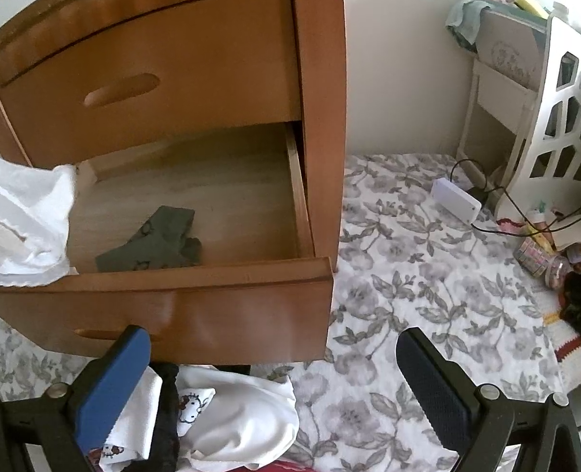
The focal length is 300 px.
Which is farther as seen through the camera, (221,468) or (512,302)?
(512,302)

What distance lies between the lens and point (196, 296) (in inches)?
7.04

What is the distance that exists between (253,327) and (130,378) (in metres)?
0.131

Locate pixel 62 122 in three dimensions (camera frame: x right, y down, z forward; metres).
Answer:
(-0.274, -0.141, 0.260)

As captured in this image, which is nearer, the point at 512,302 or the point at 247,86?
the point at 247,86

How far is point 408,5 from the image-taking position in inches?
18.21

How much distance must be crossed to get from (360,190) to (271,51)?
0.427m

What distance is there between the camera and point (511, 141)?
0.680 m

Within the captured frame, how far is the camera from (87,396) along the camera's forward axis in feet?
0.193

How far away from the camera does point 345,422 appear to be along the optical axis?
327 millimetres

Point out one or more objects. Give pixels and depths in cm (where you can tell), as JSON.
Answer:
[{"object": "white box", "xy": [455, 200], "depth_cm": 54.4}, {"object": "white cut-out rack", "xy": [563, 114]}, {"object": "wooden nightstand", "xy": [169, 46], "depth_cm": 22.7}, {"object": "drawer floor", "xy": [217, 186], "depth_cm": 39.7}, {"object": "floral sheet", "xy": [410, 287], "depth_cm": 45.9}]

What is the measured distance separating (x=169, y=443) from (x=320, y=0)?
0.422 m

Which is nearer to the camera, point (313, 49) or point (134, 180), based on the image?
point (313, 49)

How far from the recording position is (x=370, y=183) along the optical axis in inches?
25.28

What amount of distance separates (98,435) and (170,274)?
0.422 ft

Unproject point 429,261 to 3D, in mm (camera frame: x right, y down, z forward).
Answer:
(251, 45, 490)

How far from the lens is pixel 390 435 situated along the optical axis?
307 mm

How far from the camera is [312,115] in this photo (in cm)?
29.1
